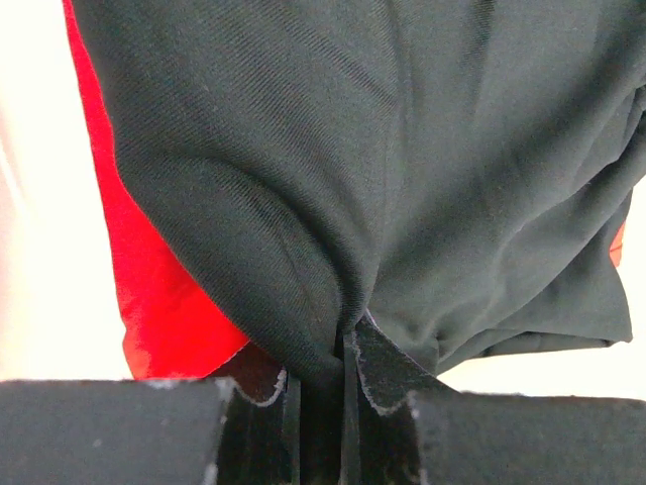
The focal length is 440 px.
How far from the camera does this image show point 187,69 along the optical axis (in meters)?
0.09

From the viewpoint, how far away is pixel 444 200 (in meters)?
0.17

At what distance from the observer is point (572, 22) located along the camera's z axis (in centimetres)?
16.4

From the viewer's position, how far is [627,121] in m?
0.21

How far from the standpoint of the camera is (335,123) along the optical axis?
106 millimetres

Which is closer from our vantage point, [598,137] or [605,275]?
[598,137]

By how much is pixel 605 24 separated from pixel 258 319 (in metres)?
0.18

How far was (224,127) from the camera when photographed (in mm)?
91

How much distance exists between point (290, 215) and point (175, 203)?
25 mm

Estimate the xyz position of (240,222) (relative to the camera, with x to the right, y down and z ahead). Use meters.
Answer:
(-0.017, -0.004, 0.093)

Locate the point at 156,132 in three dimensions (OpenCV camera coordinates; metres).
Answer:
(-0.034, -0.022, 0.090)

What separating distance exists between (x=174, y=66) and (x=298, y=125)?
2.8cm

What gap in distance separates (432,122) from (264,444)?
13.6 centimetres

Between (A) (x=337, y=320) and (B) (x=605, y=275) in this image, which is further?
(B) (x=605, y=275)

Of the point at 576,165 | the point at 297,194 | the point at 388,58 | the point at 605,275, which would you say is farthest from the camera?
the point at 605,275

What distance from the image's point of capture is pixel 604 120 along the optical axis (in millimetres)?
185

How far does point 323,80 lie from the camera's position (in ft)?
0.34
